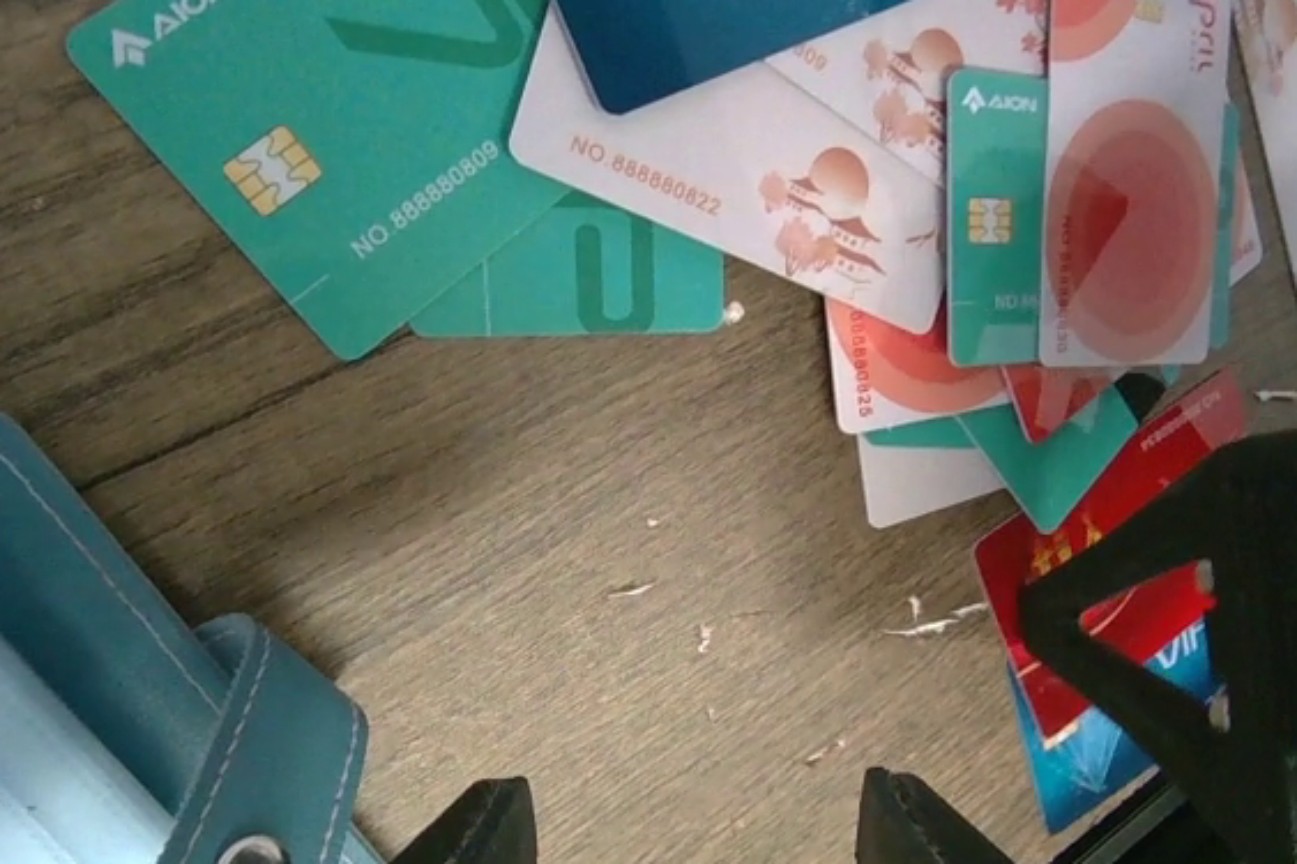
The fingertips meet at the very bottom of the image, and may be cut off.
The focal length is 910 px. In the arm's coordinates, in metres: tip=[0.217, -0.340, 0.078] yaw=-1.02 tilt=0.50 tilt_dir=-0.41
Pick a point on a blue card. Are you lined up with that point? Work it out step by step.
Blue card: pixel (662, 14)
Where the gripper would land: (536, 646)
Error right in the image ≈ 0.021 m
Error up in the image ≈ 0.103 m
Image right, in the arm's axes = (cos(yaw), sin(yaw)) = (cos(-1.02), sin(-1.02)) = (0.523, -0.852)
Image up, in the arm's axes = (-sin(yaw), cos(yaw)) = (0.852, 0.523)
Move = error right × image right + error up × image up = 0.021 × (0.523, -0.852) + 0.103 × (0.852, 0.523) = (0.099, 0.036) m
New position = tip + move = (0.217, -0.340) + (0.099, 0.036) = (0.316, -0.304) m
Length of the move = √(0.099² + 0.036²) = 0.105 m
Lined up (within 0.02 m)? 0.105 ≥ 0.02, so no
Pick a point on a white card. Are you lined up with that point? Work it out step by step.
White card: pixel (738, 164)
Where the gripper would land: (536, 646)
Error right in the image ≈ 0.036 m
Error up in the image ≈ 0.082 m
Image right, in the arm's axes = (cos(yaw), sin(yaw)) = (cos(-1.02), sin(-1.02)) = (0.523, -0.852)
Image up, in the arm's axes = (-sin(yaw), cos(yaw)) = (0.852, 0.523)
Move = error right × image right + error up × image up = 0.036 × (0.523, -0.852) + 0.082 × (0.852, 0.523) = (0.089, 0.012) m
New position = tip + move = (0.217, -0.340) + (0.089, 0.012) = (0.306, -0.328) m
Length of the move = √(0.089² + 0.012²) = 0.090 m
Lined up (within 0.02 m)? 0.090 ≥ 0.02, so no
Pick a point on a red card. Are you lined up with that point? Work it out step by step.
Red card: pixel (1136, 620)
Where the gripper would land: (536, 646)
Error right in the image ≈ 0.146 m
Error up in the image ≈ -0.014 m, after correcting for the viewing angle (in raw pixels, the point is above the landing spot)
Image right, in the arm's axes = (cos(yaw), sin(yaw)) = (cos(-1.02), sin(-1.02)) = (0.523, -0.852)
Image up, in the arm's axes = (-sin(yaw), cos(yaw)) = (0.852, 0.523)
Move = error right × image right + error up × image up = 0.146 × (0.523, -0.852) + (-0.014) × (0.852, 0.523) = (0.064, -0.132) m
New position = tip + move = (0.217, -0.340) + (0.064, -0.132) = (0.281, -0.472) m
Length of the move = √(0.064² + (-0.132)²) = 0.147 m
Lined up (within 0.02 m)? 0.147 ≥ 0.02, so no
